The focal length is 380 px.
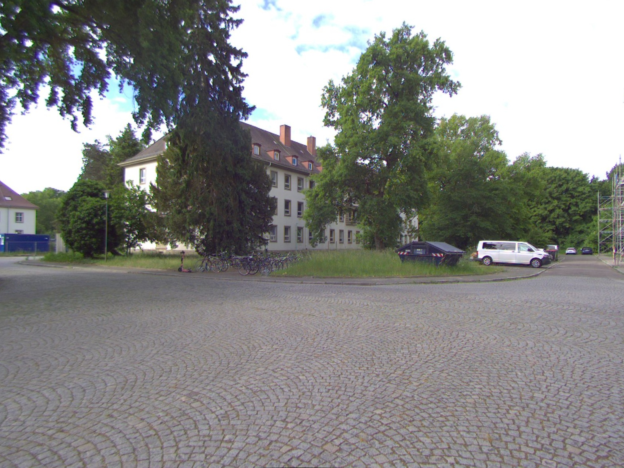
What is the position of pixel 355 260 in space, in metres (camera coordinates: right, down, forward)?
(2.25, 1.30, 19.77)

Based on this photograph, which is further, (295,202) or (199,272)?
(295,202)

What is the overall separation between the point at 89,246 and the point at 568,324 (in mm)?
33428

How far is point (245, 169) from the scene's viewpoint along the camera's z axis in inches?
1160

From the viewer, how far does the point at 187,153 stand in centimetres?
3162

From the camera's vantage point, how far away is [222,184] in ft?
102

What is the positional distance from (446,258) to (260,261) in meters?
9.95

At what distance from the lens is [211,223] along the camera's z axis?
90.3 feet

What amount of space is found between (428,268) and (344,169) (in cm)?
1906

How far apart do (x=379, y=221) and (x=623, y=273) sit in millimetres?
19614

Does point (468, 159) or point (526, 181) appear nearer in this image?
point (468, 159)

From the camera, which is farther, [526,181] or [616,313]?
[526,181]

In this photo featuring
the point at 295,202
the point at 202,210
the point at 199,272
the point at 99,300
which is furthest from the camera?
the point at 295,202

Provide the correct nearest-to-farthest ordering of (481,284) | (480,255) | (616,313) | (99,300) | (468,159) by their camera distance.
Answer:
(616,313) → (99,300) → (481,284) → (480,255) → (468,159)

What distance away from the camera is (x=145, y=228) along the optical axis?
3004 cm

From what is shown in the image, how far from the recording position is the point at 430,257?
20.4 meters

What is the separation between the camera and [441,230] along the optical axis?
160ft

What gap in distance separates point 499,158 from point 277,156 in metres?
30.8

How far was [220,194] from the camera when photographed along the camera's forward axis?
27.8 m

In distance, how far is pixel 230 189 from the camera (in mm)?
28912

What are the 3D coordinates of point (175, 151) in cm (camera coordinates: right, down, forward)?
(-1049, -611, 2931)

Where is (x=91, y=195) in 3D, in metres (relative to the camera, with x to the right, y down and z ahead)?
(-18.46, -3.13, 31.67)

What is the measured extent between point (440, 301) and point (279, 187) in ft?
144
